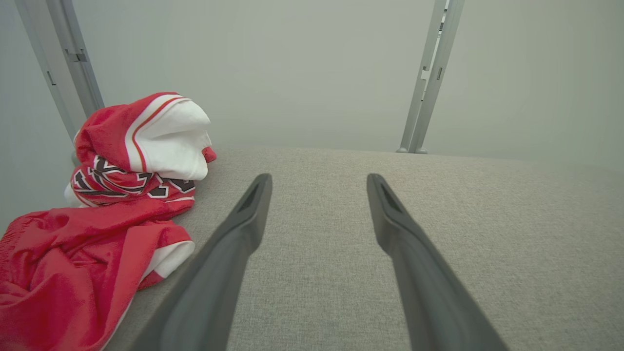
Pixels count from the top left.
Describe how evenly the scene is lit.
The lighting is soft and fairly even, with no harsh shadows.
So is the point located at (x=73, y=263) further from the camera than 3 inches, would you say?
Yes.
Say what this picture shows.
Two dark gripper fingers reach over a grey textured surface, with crumpled red and white fabric on the left and pale panels behind.
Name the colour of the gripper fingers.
Dark grey
